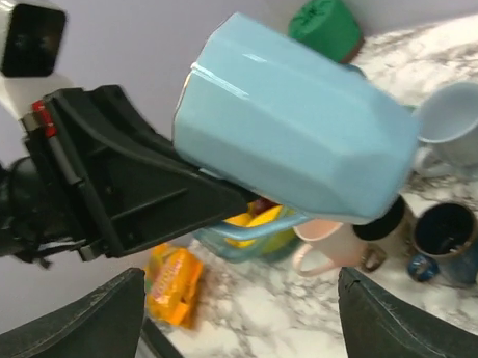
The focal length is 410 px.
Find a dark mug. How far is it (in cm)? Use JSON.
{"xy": [437, 236], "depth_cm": 44.0}
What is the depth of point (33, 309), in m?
0.749
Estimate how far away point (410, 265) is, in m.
0.414
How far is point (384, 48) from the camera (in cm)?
75.0
